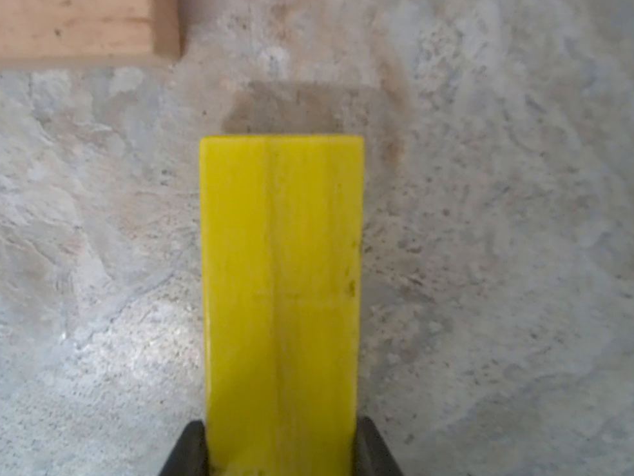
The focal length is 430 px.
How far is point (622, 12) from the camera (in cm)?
8.4
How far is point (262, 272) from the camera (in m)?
0.080
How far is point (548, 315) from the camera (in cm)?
9.4
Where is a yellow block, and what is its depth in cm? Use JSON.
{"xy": [254, 300], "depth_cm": 8.1}
